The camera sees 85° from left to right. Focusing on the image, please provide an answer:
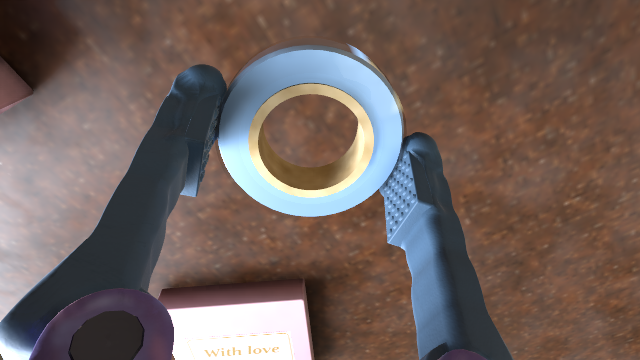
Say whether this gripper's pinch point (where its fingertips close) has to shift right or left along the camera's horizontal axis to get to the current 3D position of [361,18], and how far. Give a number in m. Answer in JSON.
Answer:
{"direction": "right", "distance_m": 0.024}

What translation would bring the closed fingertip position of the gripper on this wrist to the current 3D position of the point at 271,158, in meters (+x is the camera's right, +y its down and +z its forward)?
(-0.016, 0.009, 0.005)

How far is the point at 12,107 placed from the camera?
0.184 metres

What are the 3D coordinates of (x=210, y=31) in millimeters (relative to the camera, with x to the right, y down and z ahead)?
(-53, -72, 168)

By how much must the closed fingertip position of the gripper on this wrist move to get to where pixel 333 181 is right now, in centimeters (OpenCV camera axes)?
(0.9, 1.8, 0.3)

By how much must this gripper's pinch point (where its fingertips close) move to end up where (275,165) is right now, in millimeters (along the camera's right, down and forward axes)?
(-14, 12, 4)

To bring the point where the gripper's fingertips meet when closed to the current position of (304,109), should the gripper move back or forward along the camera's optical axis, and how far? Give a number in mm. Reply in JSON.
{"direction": "forward", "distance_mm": 56}

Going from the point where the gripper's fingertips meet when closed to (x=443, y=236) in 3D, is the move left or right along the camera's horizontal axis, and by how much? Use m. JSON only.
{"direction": "right", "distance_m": 0.039}

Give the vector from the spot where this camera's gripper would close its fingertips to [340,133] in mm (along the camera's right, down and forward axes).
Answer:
(15, -9, 64)

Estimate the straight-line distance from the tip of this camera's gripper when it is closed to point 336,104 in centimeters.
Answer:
6.1

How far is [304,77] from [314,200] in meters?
0.049

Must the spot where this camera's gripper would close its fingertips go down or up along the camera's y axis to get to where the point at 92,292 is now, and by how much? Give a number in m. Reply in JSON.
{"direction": "down", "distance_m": 0.036}

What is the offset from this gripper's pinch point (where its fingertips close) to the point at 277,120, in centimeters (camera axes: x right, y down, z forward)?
(-2.0, -1.6, 5.8)

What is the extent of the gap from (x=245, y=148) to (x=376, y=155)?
4.8cm

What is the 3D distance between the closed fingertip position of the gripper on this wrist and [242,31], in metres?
0.073

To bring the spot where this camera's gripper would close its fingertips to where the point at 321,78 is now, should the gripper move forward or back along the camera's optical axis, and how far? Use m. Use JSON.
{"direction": "back", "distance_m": 0.021}

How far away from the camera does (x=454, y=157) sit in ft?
0.687

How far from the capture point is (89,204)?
21.7 centimetres

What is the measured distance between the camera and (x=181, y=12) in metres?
0.163

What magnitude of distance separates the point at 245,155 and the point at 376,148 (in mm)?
48
